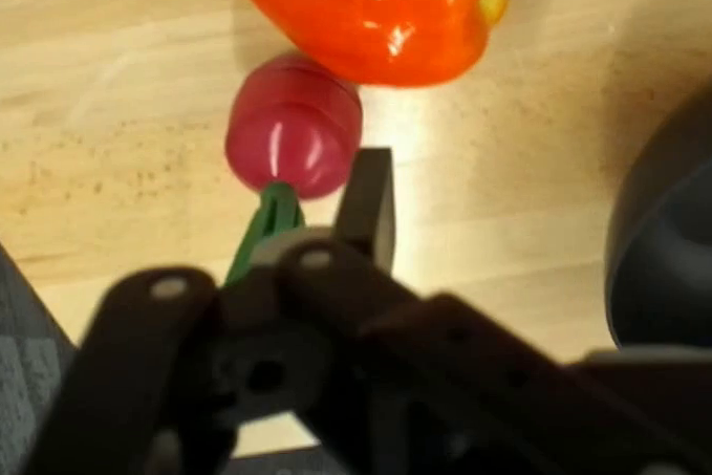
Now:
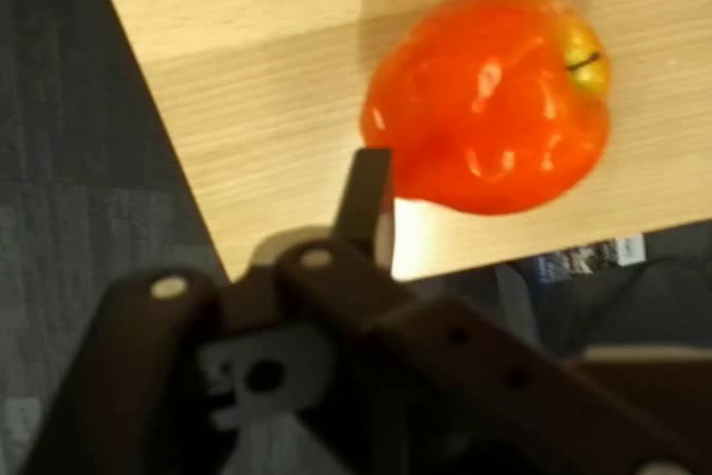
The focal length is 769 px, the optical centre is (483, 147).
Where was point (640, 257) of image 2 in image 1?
hidden
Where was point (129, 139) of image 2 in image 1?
hidden
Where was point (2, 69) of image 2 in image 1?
hidden
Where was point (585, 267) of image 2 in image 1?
hidden
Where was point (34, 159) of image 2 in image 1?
hidden
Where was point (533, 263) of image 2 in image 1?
hidden
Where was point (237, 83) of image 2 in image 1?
hidden
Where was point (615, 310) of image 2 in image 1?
hidden
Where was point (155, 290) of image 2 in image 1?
on the gripper
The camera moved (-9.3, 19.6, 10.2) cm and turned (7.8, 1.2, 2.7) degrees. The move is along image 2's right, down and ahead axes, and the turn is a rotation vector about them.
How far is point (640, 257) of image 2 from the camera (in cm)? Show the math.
In image 1: hidden, so can't triangulate
Depth ≈ 149.2 cm
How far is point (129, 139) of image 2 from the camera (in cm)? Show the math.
In image 1: hidden, so can't triangulate
Depth ≈ 121.8 cm
